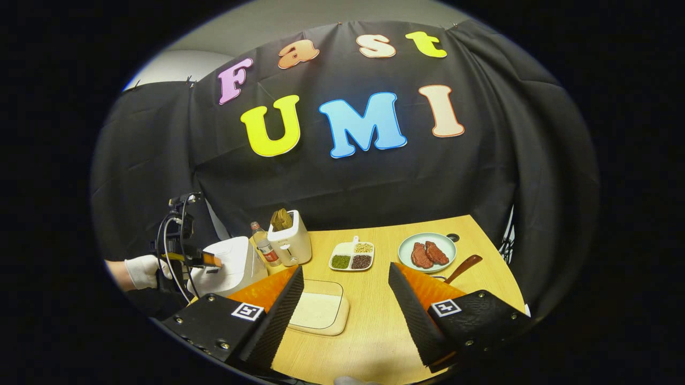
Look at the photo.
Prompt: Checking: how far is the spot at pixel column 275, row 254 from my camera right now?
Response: 578 millimetres.

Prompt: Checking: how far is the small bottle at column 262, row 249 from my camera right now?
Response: 551 millimetres.

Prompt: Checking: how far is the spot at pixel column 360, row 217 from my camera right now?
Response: 831 millimetres.

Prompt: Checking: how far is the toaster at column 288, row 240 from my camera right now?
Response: 531 millimetres.

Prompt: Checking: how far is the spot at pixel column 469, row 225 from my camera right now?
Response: 556 millimetres.

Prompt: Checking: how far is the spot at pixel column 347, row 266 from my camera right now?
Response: 517 millimetres.

